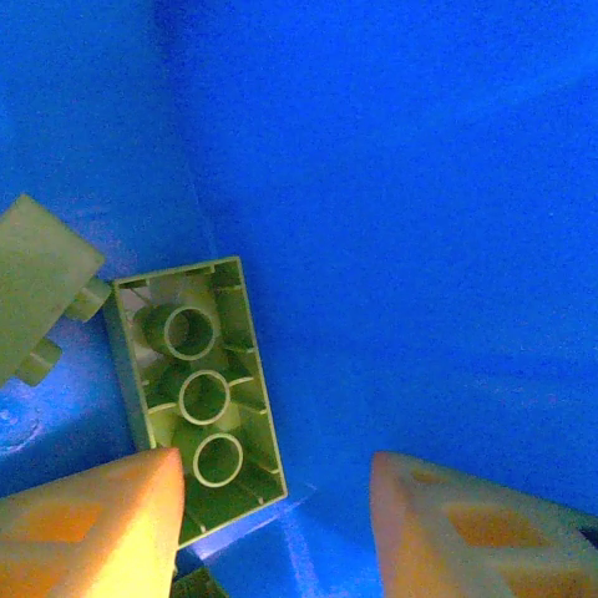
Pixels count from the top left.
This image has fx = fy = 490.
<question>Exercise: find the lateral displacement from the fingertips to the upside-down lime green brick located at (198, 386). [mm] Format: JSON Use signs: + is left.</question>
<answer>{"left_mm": 19}</answer>
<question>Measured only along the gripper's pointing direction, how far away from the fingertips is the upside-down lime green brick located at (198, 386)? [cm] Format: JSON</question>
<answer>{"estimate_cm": 3.0}</answer>
